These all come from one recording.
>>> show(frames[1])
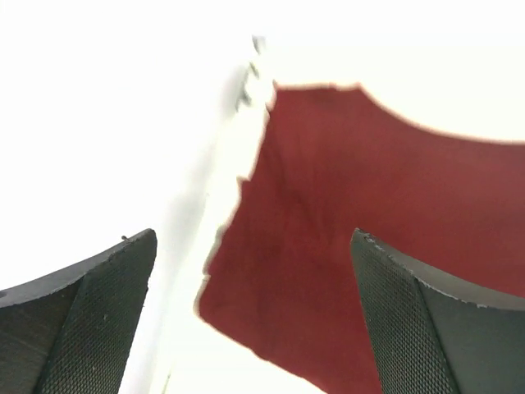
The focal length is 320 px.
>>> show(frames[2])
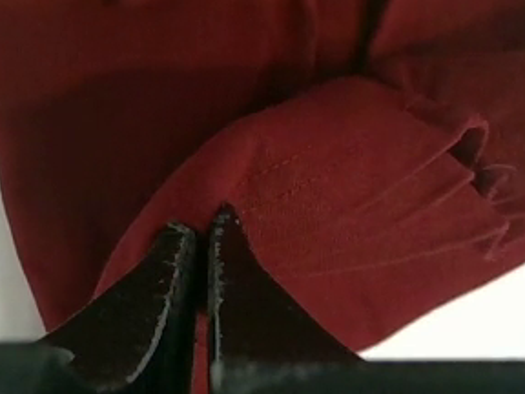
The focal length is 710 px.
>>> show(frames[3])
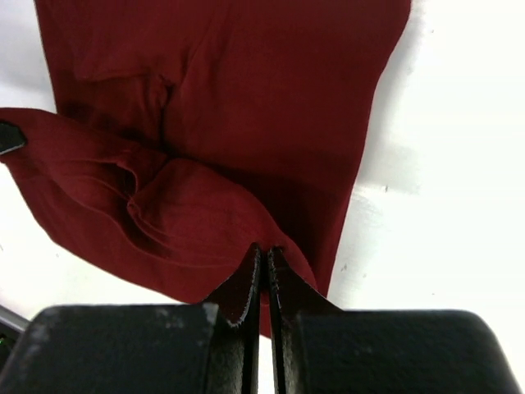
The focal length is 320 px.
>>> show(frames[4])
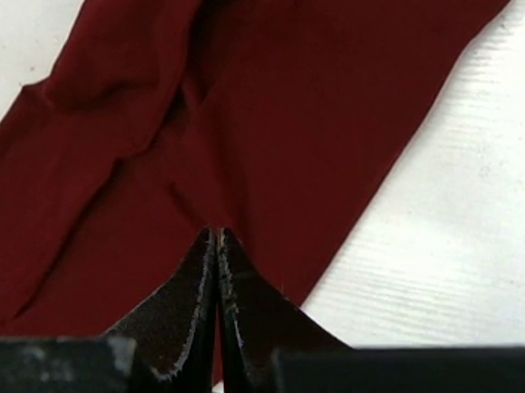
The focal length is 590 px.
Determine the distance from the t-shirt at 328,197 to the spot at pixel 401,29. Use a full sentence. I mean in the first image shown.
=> The distance of the t-shirt at 328,197 from the spot at pixel 401,29 is about 14.4 cm.
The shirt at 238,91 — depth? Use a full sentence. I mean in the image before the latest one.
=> Looking through the camera, the shirt at 238,91 is about 19.0 cm away.
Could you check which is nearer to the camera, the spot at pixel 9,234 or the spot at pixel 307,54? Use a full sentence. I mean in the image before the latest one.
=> In the comparison between the spot at pixel 9,234 and the spot at pixel 307,54, the closer to the camera is the spot at pixel 307,54.
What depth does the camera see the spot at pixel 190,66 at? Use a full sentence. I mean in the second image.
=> The spot at pixel 190,66 lies at roughly 18.8 cm from the camera.
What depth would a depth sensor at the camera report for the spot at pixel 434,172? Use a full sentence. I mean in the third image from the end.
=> The distance from the camera to the spot at pixel 434,172 is 19.3 cm.
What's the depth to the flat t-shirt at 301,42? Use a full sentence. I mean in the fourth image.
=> The flat t-shirt at 301,42 has a depth from the camera of 32.9 cm.
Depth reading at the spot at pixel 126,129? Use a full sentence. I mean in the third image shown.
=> The range from the camera to the spot at pixel 126,129 is 22.3 cm.
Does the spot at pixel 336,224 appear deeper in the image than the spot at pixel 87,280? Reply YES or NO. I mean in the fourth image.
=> NO.
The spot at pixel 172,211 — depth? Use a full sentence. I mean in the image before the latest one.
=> The camera depth at the spot at pixel 172,211 is 19.2 cm.
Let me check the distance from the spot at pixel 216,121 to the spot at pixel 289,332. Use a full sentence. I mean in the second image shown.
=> A string stretched from the spot at pixel 216,121 to the spot at pixel 289,332 would measure 12.0 cm.
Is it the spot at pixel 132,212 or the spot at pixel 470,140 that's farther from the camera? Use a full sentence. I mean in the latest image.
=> Of the spot at pixel 132,212 and the spot at pixel 470,140, the one sitting further away is the spot at pixel 132,212.
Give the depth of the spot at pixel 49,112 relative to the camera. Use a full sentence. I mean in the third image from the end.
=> In camera coordinates, the spot at pixel 49,112 has a depth of 17.4 cm.
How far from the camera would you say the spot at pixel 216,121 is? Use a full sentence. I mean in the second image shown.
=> The spot at pixel 216,121 has a depth from the camera of 20.0 cm.
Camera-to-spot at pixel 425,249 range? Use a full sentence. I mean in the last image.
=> By my estimate, the spot at pixel 425,249 is 31.9 cm from the camera.
